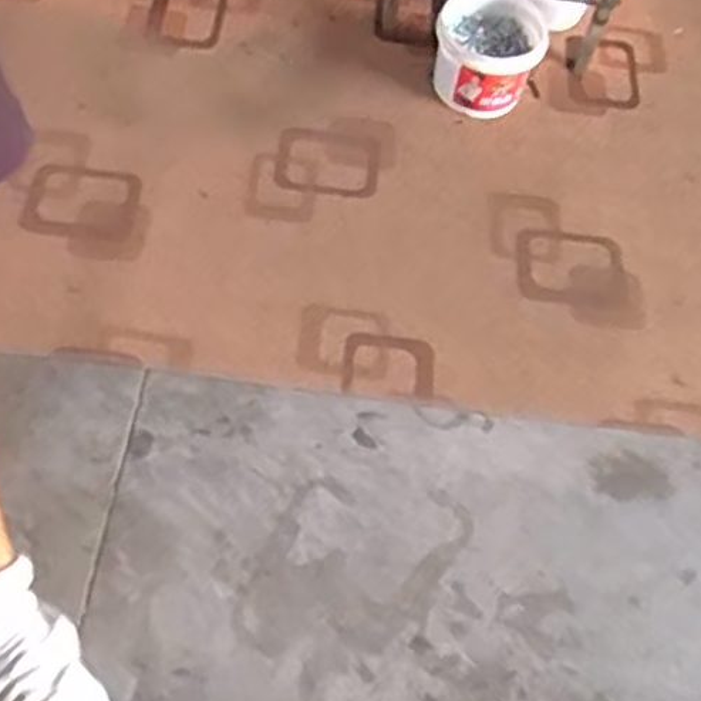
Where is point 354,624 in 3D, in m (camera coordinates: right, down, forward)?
(0.005, 0.347, 1.249)

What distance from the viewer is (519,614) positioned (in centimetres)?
126.7

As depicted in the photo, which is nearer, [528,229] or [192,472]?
[192,472]

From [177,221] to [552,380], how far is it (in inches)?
25.07

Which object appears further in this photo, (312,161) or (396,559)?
(312,161)

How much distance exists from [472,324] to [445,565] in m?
0.375

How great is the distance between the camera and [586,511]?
4.433 ft

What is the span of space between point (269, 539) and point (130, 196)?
0.590m

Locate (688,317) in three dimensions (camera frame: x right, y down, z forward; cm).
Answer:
(53.0, -5.3, 148.1)

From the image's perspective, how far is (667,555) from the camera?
1324mm

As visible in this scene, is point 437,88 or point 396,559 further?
point 437,88

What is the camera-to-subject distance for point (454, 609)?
1269 millimetres

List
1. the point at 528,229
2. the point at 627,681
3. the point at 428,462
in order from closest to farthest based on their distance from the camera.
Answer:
the point at 627,681, the point at 428,462, the point at 528,229

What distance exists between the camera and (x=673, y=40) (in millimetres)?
1799

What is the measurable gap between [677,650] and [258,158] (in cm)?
96.8

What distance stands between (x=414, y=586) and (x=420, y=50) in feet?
3.180

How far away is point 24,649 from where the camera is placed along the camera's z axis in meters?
0.414

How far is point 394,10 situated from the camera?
174.9 centimetres

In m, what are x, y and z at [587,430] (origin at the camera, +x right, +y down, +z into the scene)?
(0.348, 0.114, 1.404)

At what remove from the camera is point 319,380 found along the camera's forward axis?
1.403 meters

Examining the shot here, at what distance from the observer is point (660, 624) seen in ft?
4.178

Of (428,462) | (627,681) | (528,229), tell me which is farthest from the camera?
(528,229)

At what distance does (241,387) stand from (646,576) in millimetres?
614
